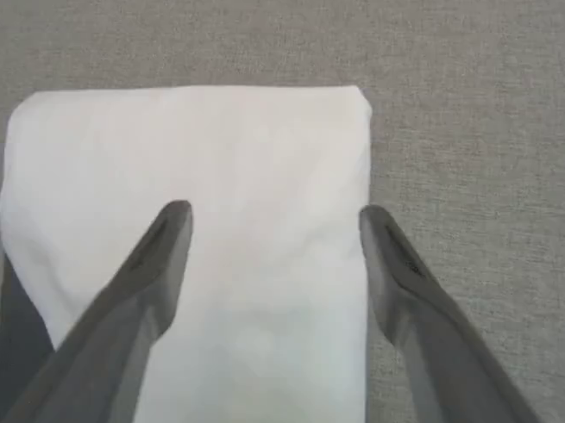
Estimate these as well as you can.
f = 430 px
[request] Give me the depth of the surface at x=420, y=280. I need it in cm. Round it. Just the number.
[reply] 9
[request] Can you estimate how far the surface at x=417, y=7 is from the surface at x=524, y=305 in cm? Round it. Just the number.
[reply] 16
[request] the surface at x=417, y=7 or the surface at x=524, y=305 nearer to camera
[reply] surface at x=524, y=305
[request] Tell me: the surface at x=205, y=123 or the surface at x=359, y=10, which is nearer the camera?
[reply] surface at x=205, y=123
